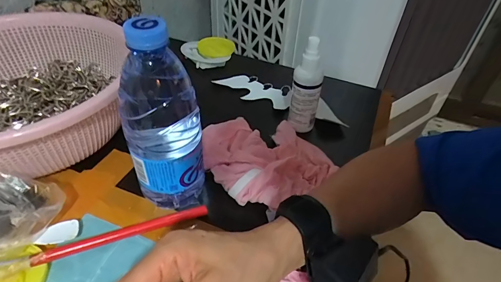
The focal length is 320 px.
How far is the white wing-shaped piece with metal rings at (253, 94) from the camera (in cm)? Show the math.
Endpoints: (211, 81), (290, 103)
Actual size ≈ 13.5 cm
Size in the image = √((290 − 211)² + (103 − 81)²) = 82 px
Distance = focal length × actual size ÷ size in the image = 320 × 13.5 ÷ 82 = 52.7 cm
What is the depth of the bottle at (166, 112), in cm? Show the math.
Endpoints: (142, 16), (176, 209)
Actual size ≈ 18.4 cm
Size in the image = √((176 − 142)² + (209 − 16)²) = 196 px
Distance = focal length × actual size ÷ size in the image = 320 × 18.4 ÷ 196 = 30.0 cm
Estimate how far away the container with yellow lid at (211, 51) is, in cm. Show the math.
Endpoints: (181, 53), (235, 45)
Actual size ≈ 9.9 cm
Size in the image = √((235 − 181)² + (53 − 45)²) = 55 px
Distance = focal length × actual size ÷ size in the image = 320 × 9.9 ÷ 55 = 57.6 cm
